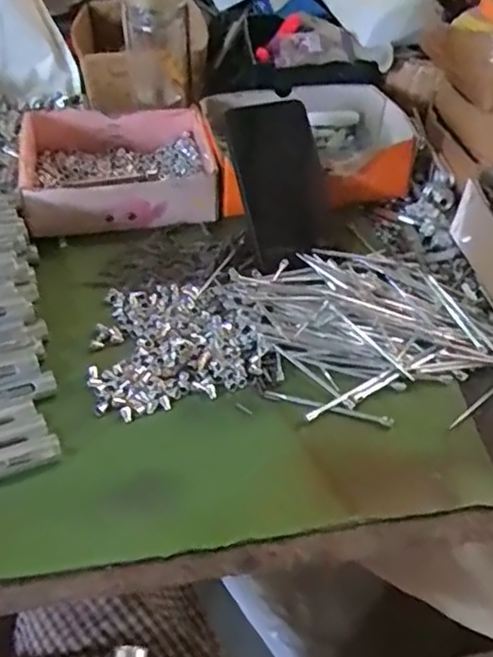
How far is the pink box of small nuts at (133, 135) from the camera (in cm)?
60.3
